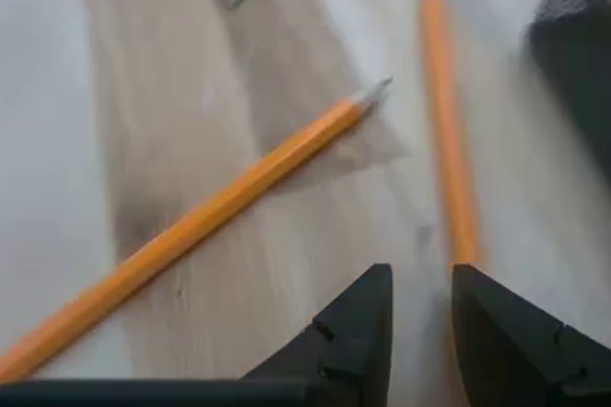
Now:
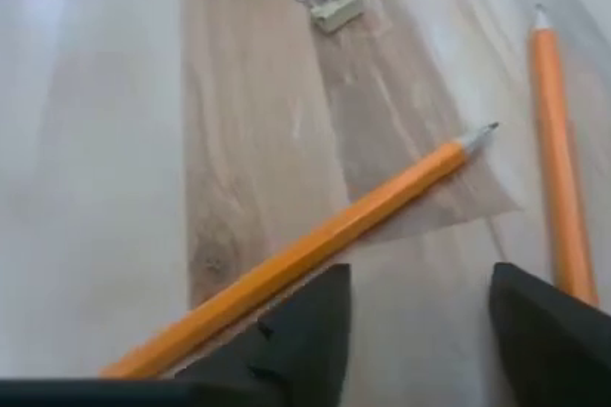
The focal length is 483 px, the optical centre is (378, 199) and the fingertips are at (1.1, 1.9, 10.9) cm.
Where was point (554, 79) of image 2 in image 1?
[440, 43]
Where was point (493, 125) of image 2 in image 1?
[388, 80]
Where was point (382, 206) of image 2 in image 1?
[288, 160]
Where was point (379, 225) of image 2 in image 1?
[287, 177]
